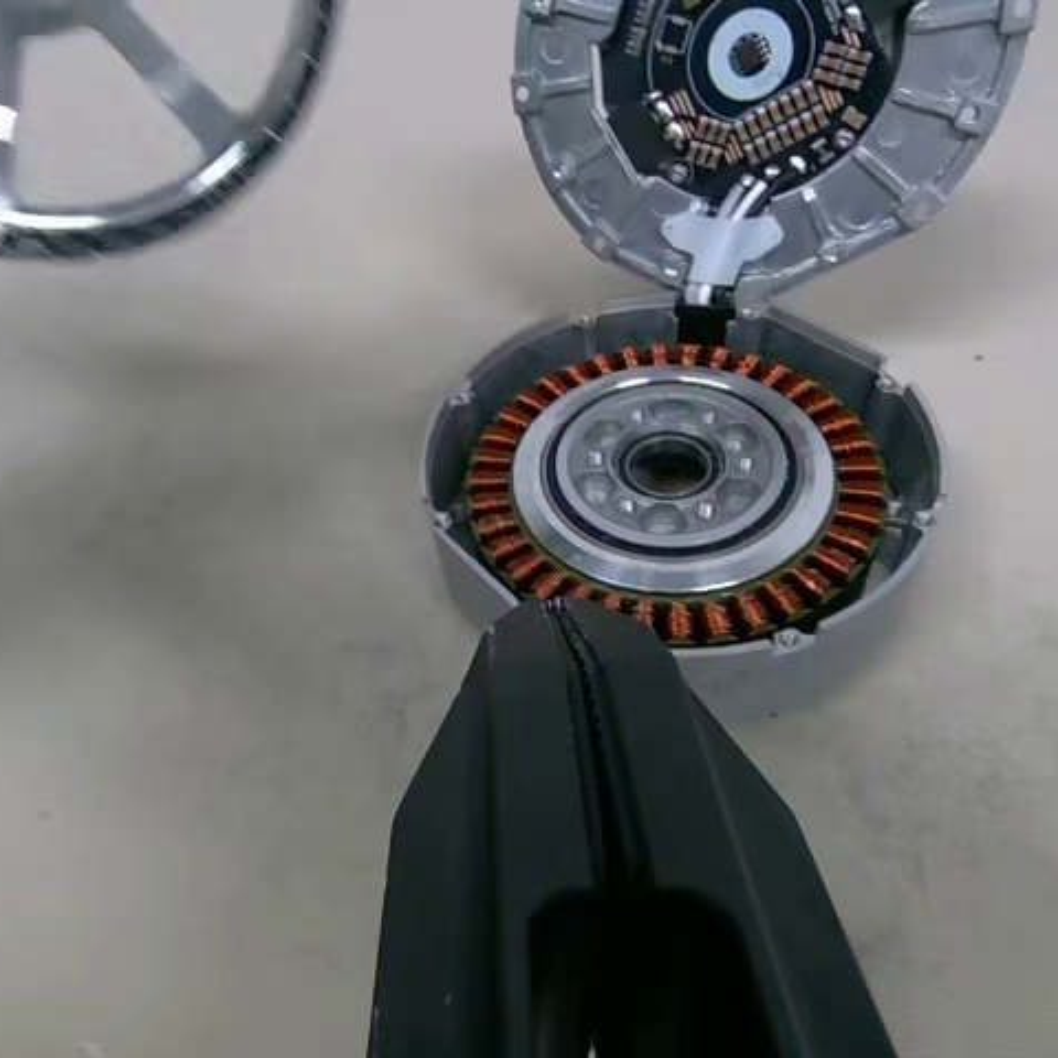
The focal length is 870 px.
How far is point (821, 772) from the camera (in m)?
0.143
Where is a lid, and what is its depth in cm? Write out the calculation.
Location: (728, 148)
Endpoints: (534, 157), (973, 157)
Apparent span = 973 - 534 = 439 px
Actual span ~ 8.2 cm
Distance from the camera = focal length * actual span / apparent span = 870 * 8.2 / 439 = 16.3 cm
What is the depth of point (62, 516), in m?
0.211
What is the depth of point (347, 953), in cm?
13.7
